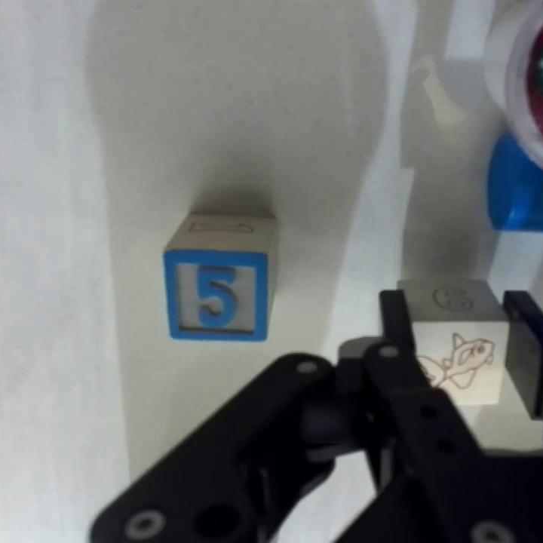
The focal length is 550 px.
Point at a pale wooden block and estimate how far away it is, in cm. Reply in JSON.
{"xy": [222, 247], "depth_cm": 15.4}
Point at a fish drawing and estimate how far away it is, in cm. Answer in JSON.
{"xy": [456, 370], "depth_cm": 16.3}
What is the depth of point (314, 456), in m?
0.120
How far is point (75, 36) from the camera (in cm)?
15.5
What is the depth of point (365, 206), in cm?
18.0
